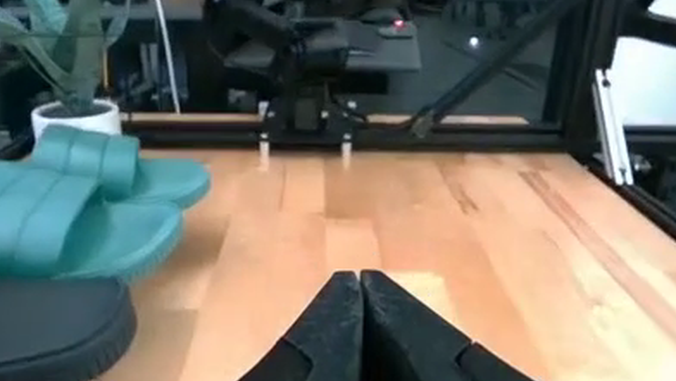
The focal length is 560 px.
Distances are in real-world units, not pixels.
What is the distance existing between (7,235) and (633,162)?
2.559 feet

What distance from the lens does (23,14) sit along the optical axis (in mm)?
635

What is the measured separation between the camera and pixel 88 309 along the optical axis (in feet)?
0.94

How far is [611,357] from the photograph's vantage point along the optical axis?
38.4 centimetres

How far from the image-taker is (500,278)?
474 mm

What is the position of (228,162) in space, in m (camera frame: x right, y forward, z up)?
(-0.143, 0.719, 0.036)

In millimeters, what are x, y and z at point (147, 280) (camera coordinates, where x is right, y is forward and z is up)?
(-159, 455, -75)

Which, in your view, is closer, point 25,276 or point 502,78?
point 25,276

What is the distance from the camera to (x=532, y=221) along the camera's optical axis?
0.58m

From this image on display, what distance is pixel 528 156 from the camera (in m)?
0.77

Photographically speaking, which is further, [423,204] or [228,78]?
[228,78]

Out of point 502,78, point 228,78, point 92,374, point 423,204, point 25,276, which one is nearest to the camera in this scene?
point 92,374

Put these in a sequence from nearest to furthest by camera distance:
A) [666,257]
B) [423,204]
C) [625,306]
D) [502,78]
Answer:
[625,306] → [666,257] → [423,204] → [502,78]

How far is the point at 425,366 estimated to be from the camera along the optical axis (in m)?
0.07

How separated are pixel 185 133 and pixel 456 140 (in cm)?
37.2

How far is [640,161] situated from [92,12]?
2.393 feet

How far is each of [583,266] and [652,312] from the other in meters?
0.07

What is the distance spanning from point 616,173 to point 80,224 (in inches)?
23.72

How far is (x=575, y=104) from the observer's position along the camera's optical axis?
757 millimetres

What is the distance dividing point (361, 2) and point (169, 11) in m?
0.64

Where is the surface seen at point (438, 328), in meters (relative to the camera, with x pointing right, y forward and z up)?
(0.014, 0.077, -0.019)

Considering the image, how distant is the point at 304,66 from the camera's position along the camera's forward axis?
69.8cm

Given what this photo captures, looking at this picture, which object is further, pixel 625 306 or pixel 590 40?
pixel 590 40
